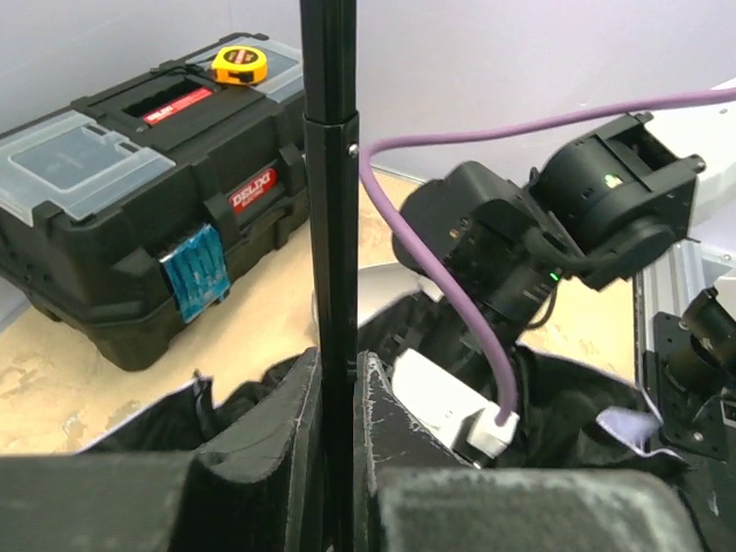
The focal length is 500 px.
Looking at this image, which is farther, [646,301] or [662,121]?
[646,301]

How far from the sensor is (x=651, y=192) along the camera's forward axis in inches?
10.63

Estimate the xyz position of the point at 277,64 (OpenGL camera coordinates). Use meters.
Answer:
(-0.111, 0.258, -0.606)

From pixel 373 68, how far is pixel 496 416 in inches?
26.43

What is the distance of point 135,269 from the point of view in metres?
0.428

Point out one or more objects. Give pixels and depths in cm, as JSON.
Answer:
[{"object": "upright shaft", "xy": [331, 219], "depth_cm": 8.8}]

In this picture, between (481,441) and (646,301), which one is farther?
(646,301)

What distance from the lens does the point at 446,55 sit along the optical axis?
73.2 cm

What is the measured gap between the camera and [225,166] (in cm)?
50.0

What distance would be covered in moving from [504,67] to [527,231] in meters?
0.526

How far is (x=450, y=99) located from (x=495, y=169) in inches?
5.46

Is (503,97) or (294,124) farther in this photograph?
(503,97)

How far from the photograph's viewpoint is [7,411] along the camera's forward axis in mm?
490

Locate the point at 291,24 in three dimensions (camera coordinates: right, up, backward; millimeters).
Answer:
(-121, 397, -783)

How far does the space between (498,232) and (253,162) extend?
13.36 inches

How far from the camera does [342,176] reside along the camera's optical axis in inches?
3.26

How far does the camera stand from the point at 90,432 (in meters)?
0.486

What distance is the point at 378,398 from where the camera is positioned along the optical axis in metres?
0.103
